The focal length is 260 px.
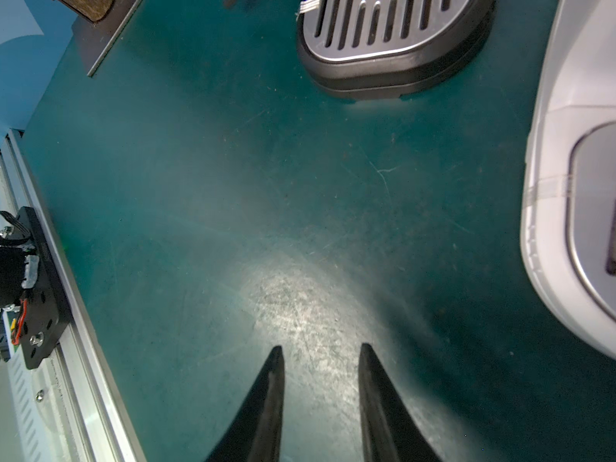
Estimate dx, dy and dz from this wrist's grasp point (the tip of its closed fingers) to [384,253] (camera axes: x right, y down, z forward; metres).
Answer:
(0.040, -0.037, 0.048)

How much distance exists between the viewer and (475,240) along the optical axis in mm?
126

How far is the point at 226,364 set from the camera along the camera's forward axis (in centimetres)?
17.9

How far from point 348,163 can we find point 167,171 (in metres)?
0.178

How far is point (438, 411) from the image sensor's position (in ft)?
0.399

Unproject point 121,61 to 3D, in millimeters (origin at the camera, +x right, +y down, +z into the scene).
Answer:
(-235, -200, 326)

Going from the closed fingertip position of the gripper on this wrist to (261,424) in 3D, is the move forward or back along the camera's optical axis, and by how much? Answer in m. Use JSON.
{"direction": "back", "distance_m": 0.033}

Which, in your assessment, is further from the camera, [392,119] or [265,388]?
[392,119]

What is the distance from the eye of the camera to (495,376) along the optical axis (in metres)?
0.115

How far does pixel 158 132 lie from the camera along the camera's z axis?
0.263 metres

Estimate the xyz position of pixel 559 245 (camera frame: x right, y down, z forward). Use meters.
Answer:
(0.097, 0.005, 0.097)

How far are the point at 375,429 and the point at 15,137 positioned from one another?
65.2cm

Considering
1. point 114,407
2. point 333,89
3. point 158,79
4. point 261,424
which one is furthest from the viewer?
point 158,79

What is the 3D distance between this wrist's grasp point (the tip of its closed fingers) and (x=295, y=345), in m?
0.066

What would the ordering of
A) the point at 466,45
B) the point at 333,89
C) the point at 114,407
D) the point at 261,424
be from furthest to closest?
1. the point at 114,407
2. the point at 333,89
3. the point at 466,45
4. the point at 261,424

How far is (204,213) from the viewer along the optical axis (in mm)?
214

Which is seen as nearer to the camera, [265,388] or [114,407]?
[265,388]

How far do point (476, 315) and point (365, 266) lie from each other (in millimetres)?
57

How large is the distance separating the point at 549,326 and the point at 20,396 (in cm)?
45.7

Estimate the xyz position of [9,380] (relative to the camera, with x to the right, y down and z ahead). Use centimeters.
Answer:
(-33.0, 15.4, 29.9)

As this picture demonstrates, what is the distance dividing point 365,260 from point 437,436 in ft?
0.270

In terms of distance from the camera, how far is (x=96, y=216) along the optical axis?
0.942 feet

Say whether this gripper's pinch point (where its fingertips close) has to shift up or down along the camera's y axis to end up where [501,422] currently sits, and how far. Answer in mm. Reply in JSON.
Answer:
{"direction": "down", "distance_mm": 29}

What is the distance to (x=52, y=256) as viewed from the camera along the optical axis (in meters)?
0.310

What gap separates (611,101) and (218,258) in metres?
0.222

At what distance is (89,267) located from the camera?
27.5 centimetres

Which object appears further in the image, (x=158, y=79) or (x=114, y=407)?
(x=158, y=79)
